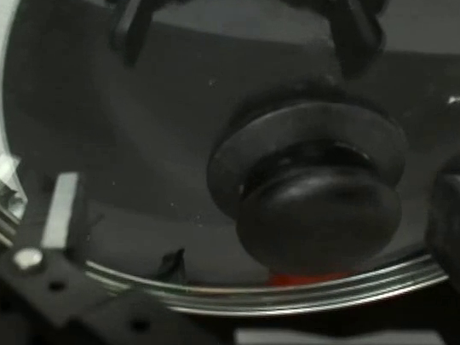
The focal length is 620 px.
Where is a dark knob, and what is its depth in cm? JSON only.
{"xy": [320, 214], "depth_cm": 17.2}
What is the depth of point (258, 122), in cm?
18.2
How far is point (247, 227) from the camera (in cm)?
18.0
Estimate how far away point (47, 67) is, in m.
0.219
